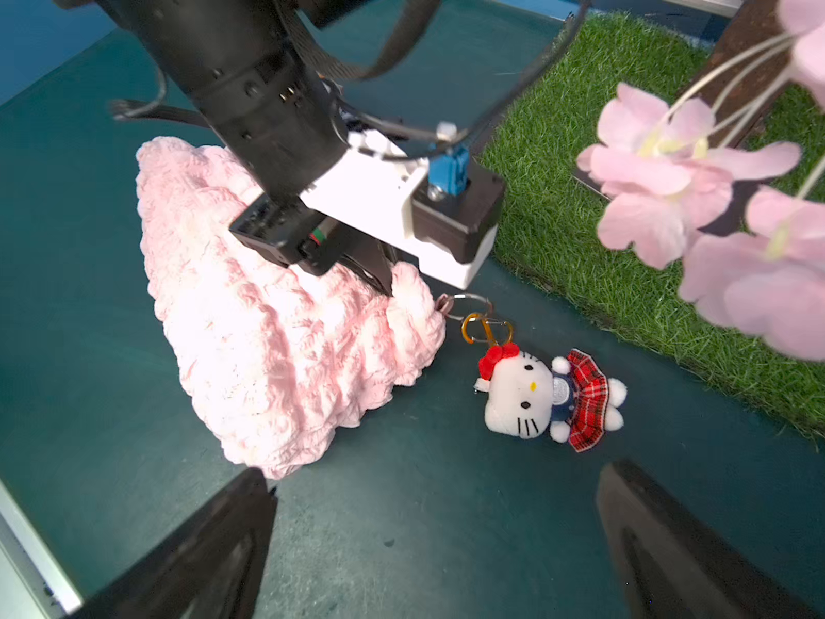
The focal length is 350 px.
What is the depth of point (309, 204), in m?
0.183
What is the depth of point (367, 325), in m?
0.243
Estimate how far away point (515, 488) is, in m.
0.247
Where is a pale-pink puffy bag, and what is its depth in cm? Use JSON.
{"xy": [294, 346], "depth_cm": 22.5}
